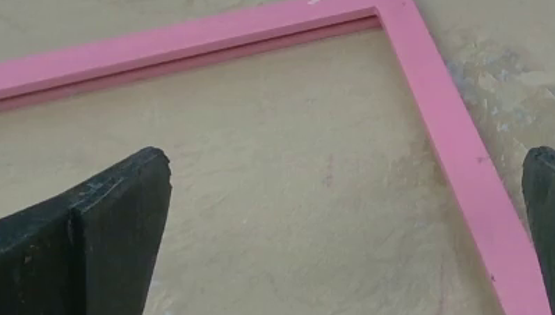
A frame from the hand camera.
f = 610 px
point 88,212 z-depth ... 4 inches
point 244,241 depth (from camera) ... 10 inches
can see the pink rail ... yes
